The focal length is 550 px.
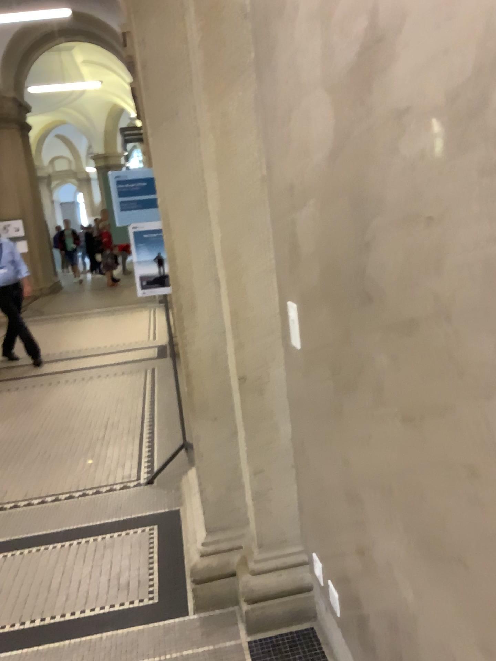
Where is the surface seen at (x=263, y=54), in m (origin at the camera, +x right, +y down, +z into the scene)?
(0.04, -0.79, 1.60)

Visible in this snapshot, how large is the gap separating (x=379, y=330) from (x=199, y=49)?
121 centimetres

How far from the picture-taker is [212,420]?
7.03ft

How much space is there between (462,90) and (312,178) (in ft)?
2.20

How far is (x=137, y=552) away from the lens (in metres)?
2.63

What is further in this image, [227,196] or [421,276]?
[227,196]

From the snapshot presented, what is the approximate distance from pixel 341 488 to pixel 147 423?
290 centimetres

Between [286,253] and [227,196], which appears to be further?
[227,196]

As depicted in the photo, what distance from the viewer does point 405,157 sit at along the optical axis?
0.84 metres

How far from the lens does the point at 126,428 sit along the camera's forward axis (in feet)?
13.7

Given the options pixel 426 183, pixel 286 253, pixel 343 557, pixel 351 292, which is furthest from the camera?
pixel 286 253

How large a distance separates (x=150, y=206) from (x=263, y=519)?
187 centimetres

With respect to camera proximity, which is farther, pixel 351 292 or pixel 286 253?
pixel 286 253

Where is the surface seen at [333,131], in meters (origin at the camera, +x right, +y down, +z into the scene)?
(0.17, -0.41, 1.14)

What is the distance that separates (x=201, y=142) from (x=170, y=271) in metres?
0.46

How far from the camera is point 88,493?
3268mm

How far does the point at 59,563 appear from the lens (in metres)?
2.61

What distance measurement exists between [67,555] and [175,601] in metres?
0.70

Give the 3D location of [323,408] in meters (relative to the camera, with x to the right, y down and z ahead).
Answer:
(0.21, 0.22, 1.55)

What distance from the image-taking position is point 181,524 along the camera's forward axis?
2.68 metres

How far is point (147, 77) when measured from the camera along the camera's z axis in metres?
1.88

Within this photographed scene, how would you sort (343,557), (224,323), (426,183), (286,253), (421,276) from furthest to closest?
(224,323) > (286,253) > (343,557) > (421,276) > (426,183)

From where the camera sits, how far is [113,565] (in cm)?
255
